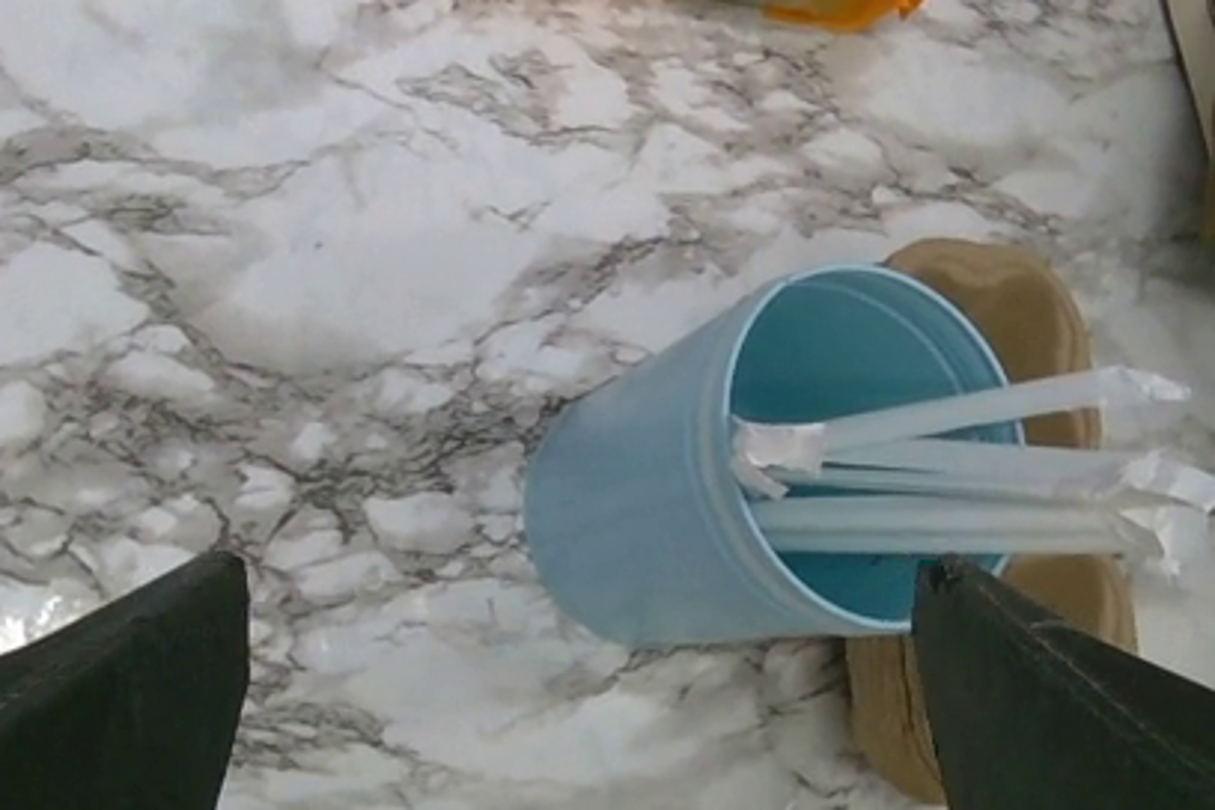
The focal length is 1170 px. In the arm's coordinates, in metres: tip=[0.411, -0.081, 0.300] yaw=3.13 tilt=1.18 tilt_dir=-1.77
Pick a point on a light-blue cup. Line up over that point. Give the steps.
Light-blue cup: pixel (653, 555)
Spot straight below the gripper: (272, 689)
Error right in the image ≈ 0.098 m
Error up in the image ≈ 0.037 m
Image right, in the arm's axes = (cos(yaw), sin(yaw)) = (cos(3.13), sin(3.13)) = (-1.000, 0.012)
Image up, in the arm's axes = (-sin(yaw), cos(yaw)) = (-0.012, -1.000)
Move = error right * image right + error up * image up = 0.098 * (-1.000, 0.012) + 0.037 * (-0.012, -1.000) = (-0.098, -0.036) m
New position = tip + move = (0.411, -0.081) + (-0.098, -0.036) = (0.313, -0.117) m
Distance to move = sqrt((-0.098)^2 + (-0.036)^2) = 0.104 m
Lined up before the move (within 0.02 m)? 0.104 >= 0.02, so no
